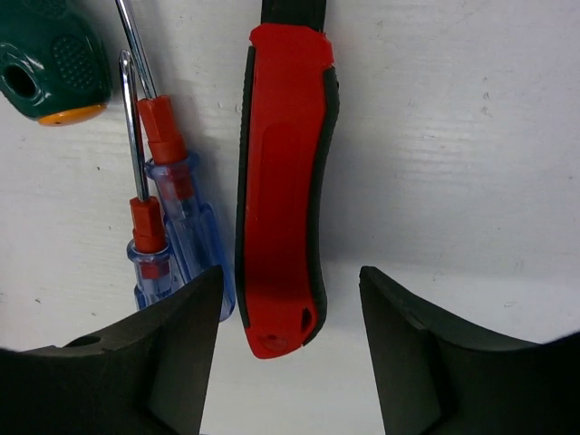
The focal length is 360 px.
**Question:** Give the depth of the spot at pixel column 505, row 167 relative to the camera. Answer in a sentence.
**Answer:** Looking through the camera, the spot at pixel column 505, row 167 is about 5.2 inches away.

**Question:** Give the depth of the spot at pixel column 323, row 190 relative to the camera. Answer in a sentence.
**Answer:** Looking through the camera, the spot at pixel column 323, row 190 is about 5.7 inches away.

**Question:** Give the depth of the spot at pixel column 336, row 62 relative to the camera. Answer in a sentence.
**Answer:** Looking through the camera, the spot at pixel column 336, row 62 is about 4.8 inches away.

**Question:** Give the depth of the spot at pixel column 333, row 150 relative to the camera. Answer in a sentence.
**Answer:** Looking through the camera, the spot at pixel column 333, row 150 is about 5.4 inches away.

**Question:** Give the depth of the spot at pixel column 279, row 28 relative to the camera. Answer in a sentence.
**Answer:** Looking through the camera, the spot at pixel column 279, row 28 is about 4.2 inches away.

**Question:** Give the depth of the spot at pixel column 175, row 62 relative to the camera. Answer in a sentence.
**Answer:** Looking through the camera, the spot at pixel column 175, row 62 is about 4.9 inches away.

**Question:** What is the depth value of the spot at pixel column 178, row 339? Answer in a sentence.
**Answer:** Relative to the camera, the spot at pixel column 178, row 339 sits at a depth of 3.7 inches.

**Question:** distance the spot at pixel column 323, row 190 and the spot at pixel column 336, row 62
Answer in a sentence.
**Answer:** As the crow flies, the spot at pixel column 323, row 190 to the spot at pixel column 336, row 62 is 1.9 inches.

